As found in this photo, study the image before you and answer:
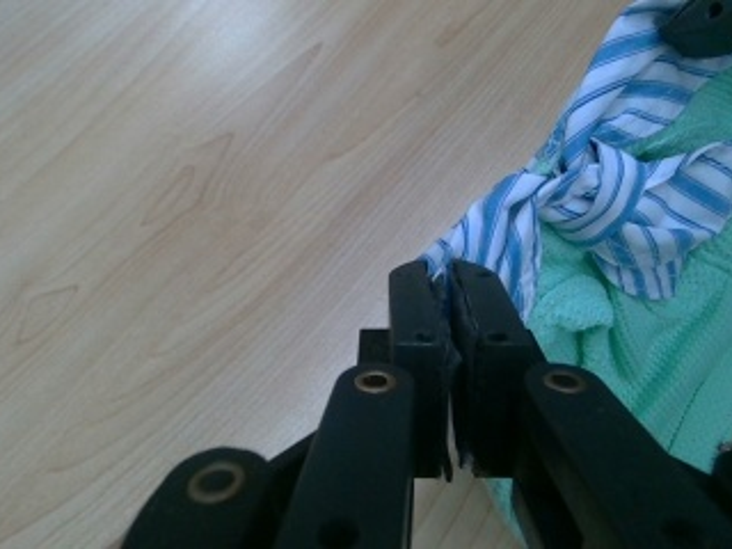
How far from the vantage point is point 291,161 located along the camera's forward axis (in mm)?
236

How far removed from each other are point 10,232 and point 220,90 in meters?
0.117

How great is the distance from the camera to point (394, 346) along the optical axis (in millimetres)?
78

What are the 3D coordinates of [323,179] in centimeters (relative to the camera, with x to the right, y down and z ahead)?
(-1.9, -4.4, 23.1)

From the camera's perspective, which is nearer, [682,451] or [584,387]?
[584,387]

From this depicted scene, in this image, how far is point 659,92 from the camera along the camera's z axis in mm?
112

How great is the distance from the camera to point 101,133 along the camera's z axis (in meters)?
0.247

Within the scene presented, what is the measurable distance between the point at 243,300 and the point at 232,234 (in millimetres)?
32

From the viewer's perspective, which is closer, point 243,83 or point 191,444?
point 191,444

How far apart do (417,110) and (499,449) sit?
0.653 feet

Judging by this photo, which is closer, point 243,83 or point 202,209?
point 202,209

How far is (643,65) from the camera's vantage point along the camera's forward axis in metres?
0.111

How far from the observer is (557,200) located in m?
0.099

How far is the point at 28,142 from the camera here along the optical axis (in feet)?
0.810

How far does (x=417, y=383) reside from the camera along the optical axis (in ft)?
0.254

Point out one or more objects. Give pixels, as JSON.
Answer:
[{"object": "blue-and-white striped ties", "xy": [637, 200]}]

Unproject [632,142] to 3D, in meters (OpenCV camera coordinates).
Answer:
(0.061, -0.030, 0.110)

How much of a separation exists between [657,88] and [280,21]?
217 millimetres
